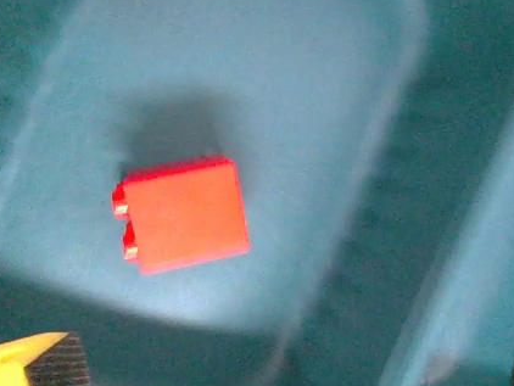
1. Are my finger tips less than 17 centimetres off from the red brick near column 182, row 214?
Yes.
